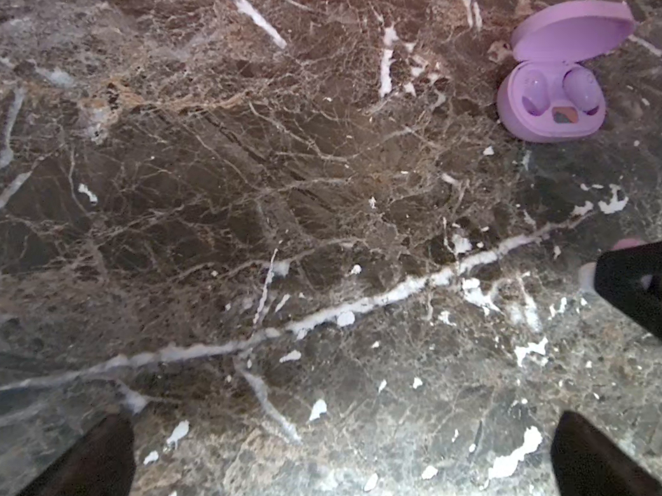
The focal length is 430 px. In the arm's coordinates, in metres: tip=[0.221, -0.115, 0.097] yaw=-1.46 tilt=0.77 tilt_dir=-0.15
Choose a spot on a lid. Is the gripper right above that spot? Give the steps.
Lid: at (573, 31)
Spot straight below the gripper: (279, 383)
Offset right in the image ≈ 0.129 m
Offset up in the image ≈ 0.147 m
Image right, in the arm's axes = (cos(yaw), sin(yaw)) = (cos(-1.46), sin(-1.46)) = (0.111, -0.994)
Image up, in the arm's axes = (-sin(yaw), cos(yaw)) = (0.994, 0.111)
Move = offset right × image right + offset up × image up = 0.129 × (0.111, -0.994) + 0.147 × (0.994, 0.111) = (0.160, -0.112) m
Target = tip + move = (0.221, -0.115) + (0.160, -0.112) = (0.381, -0.227) m
Length of the move = √(0.160² + (-0.112)²) = 0.195 m
Lined up (within 0.02 m)? 0.195 ≥ 0.02, so no
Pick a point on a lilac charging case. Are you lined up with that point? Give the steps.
Lilac charging case: at (551, 100)
Spot straight below the gripper: (279, 383)
Offset right in the image ≈ 0.134 m
Offset up in the image ≈ 0.126 m
Image right, in the arm's axes = (cos(yaw), sin(yaw)) = (cos(-1.46), sin(-1.46)) = (0.111, -0.994)
Image up, in the arm's axes = (-sin(yaw), cos(yaw)) = (0.994, 0.111)
Move = offset right × image right + offset up × image up = 0.134 × (0.111, -0.994) + 0.126 × (0.994, 0.111) = (0.140, -0.119) m
Target = tip + move = (0.221, -0.115) + (0.140, -0.119) = (0.361, -0.234) m
Length of the move = √(0.140² + (-0.119)²) = 0.184 m
Lined up (within 0.02 m)? 0.184 ≥ 0.02, so no
